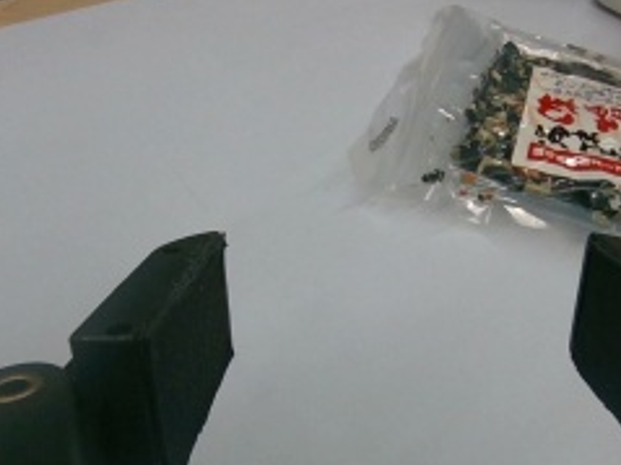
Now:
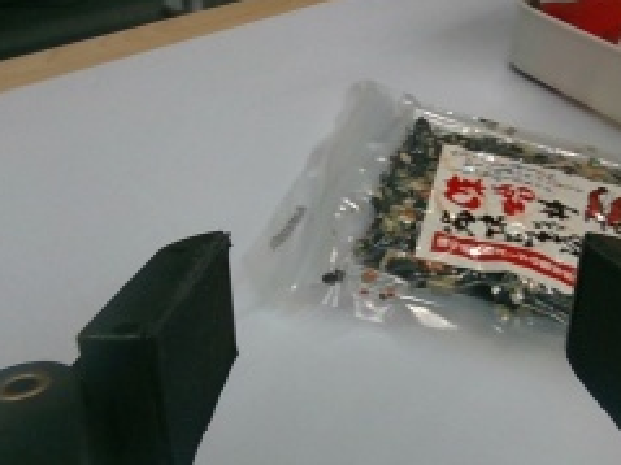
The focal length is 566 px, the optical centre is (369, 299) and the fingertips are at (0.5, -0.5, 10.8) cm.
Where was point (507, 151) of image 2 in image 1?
[597, 76]
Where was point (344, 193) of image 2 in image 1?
[438, 104]
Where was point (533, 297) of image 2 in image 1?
out of view
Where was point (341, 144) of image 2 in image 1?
[431, 62]
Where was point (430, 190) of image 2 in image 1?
[523, 106]
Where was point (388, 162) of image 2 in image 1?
[480, 79]
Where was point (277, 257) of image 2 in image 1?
[376, 158]
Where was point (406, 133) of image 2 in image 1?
[496, 54]
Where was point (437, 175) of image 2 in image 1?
[529, 93]
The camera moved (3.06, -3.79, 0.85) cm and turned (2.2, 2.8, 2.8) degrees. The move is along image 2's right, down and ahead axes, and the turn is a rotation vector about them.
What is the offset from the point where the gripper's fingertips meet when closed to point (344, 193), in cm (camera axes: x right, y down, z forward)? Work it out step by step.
Same point in image 1: (438, 104)
Lens distortion: small
Without the rotation = (438, 104) rotated by (-2.2, -2.8, -2.8) degrees = (400, 126)
Parallax in y = 126 - 193 = -67 px
Pixels from centre = 126 - 299 = -173 px
Depth = (focal length * move down - pixels from centre * move ahead) / parallax = (566 * (-3.79) - (-173) * 0.85) / (-67) = (-2145.14 - (-147.05)) / (-67) = -1998.09 / (-67) = 29.8 cm
Right of the camera = (x - centre x) * depth / focal length = (344 - 369) * 29.8 / 566 = -1.3 cm
Down from the camera = (y - centre y) * depth / focal length = (193 - 299) * 29.8 / 566 = -5.6 cm
Offset = (right, down, depth) - fingertips = (-1.3, -5.6, 29.8) - (0.5, -0.5, 10.8) = (-1.8, -5.1, 19.0) cm
Between the fingers? no
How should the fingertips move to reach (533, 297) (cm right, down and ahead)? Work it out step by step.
Same point in image 1: out of view, so can't triangulate
Depth: about 25.5 cm
Right of the camera = (x - centre x) * depth / focal length = (533 - 369) * 25.5 / 566 = 7.4 cm
Down from the camera = (y - centre y) * depth / focal length = (297 - 299) * 25.5 / 566 = -0.1 cm
Offset = (right, down, depth) - fingertips = (7.4, -0.1, 25.5) - (0.5, -0.5, 10.8) = (6.9, 0.4, 14.7) cm
Between the fingers? no
